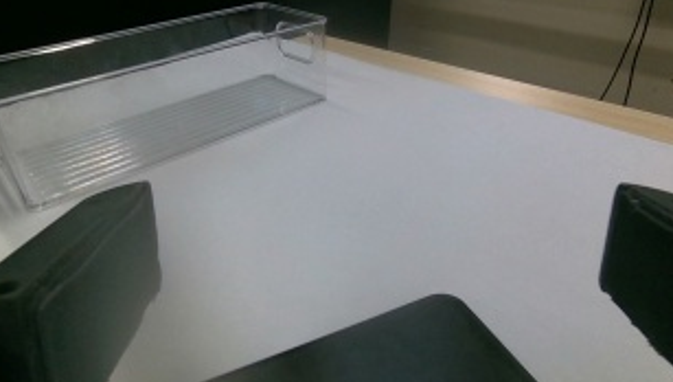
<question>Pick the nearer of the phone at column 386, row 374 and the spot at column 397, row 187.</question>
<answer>The phone at column 386, row 374 is closest.</answer>
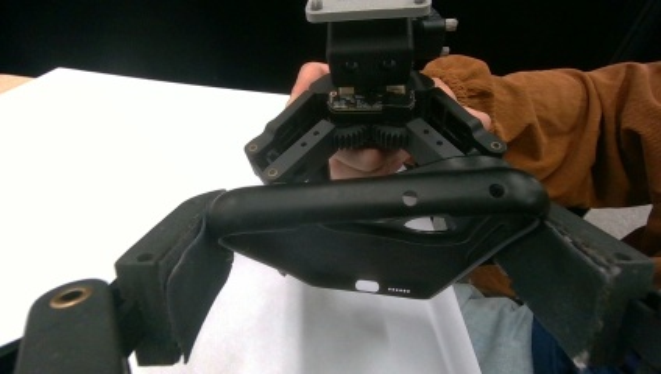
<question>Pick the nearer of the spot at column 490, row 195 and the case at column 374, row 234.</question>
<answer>The spot at column 490, row 195 is closest.</answer>
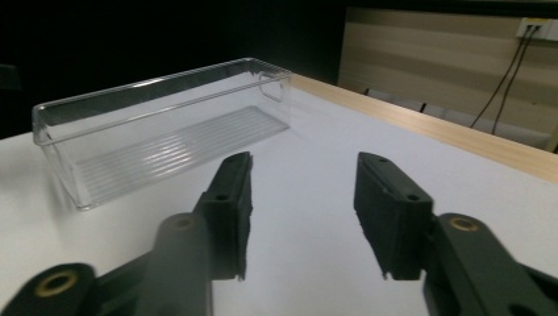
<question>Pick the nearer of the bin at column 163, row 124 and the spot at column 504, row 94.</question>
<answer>The bin at column 163, row 124 is closest.</answer>
